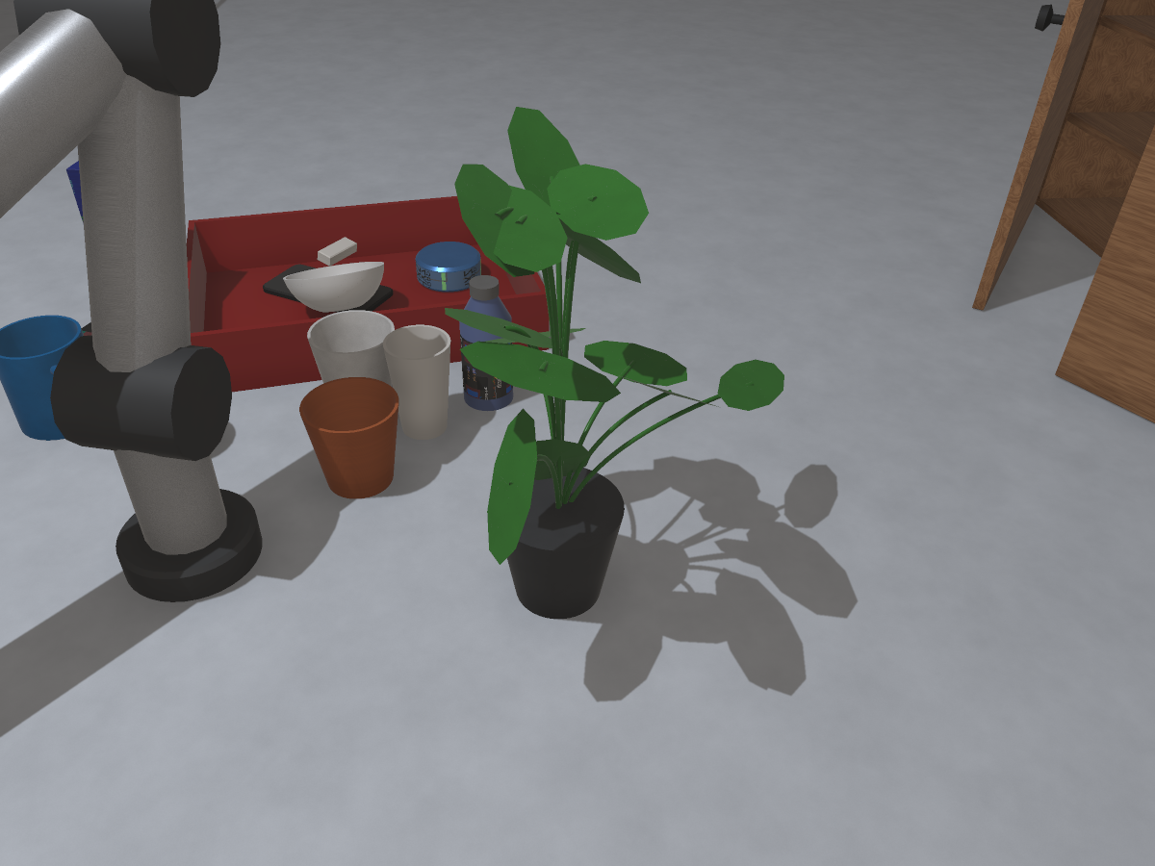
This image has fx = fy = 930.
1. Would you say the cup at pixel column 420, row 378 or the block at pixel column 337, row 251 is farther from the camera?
block
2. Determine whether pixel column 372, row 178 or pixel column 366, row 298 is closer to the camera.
pixel column 366, row 298
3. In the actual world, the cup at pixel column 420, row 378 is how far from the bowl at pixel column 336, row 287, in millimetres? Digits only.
238
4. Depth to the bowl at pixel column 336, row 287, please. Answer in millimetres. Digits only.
1070
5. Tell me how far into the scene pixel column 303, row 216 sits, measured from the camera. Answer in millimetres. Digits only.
1225
